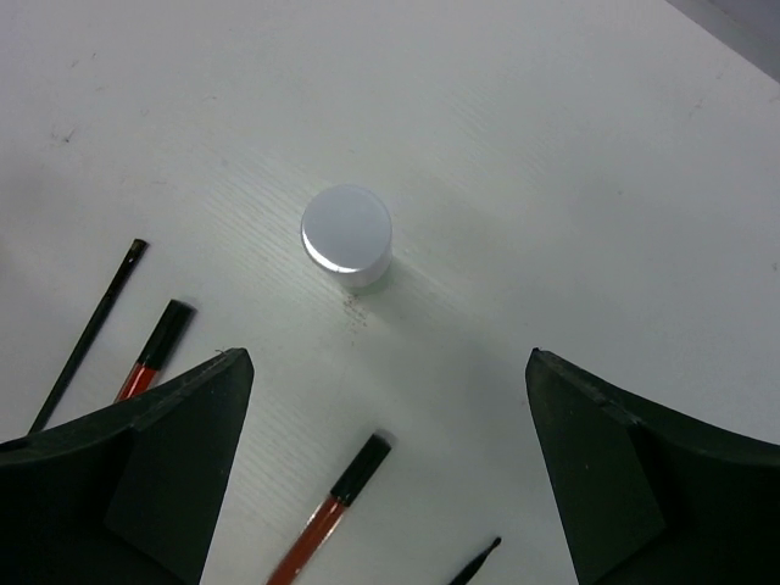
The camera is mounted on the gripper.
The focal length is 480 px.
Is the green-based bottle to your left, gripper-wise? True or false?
True.
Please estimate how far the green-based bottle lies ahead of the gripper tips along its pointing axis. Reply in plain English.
3.3 cm forward.
